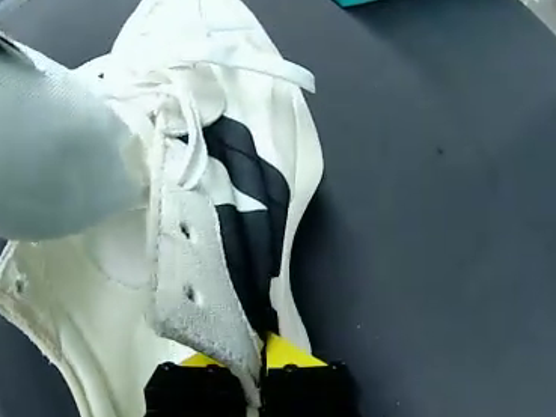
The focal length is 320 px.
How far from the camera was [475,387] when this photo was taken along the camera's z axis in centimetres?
17.5

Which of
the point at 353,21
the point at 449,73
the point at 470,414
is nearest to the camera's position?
the point at 470,414

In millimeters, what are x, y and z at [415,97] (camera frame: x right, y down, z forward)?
(121, -97, 247)

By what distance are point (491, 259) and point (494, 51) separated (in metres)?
0.238

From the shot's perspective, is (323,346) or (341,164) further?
(341,164)

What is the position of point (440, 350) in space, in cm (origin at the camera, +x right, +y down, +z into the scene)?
(11.7, 9.8, 18.7)

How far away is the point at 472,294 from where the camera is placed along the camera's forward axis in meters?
0.197

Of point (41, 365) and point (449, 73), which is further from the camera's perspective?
point (449, 73)

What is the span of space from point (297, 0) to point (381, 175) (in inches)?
8.57

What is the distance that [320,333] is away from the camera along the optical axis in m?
0.197

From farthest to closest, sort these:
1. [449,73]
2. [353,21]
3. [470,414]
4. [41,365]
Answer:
1. [353,21]
2. [449,73]
3. [41,365]
4. [470,414]

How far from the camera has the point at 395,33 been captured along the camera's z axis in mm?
271

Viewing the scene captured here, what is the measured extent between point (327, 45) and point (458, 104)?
0.434 ft

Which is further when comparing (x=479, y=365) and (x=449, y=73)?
(x=449, y=73)

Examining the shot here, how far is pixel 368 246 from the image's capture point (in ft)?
0.696

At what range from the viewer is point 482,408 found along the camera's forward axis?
168 millimetres

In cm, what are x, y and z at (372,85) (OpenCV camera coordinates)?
(8.3, -10.7, 25.2)

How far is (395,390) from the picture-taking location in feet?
0.594

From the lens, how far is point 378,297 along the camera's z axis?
0.201m

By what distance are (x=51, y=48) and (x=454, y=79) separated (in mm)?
486

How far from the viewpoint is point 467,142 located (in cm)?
23.2

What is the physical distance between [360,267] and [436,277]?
0.058m

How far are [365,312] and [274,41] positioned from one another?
24.7 centimetres
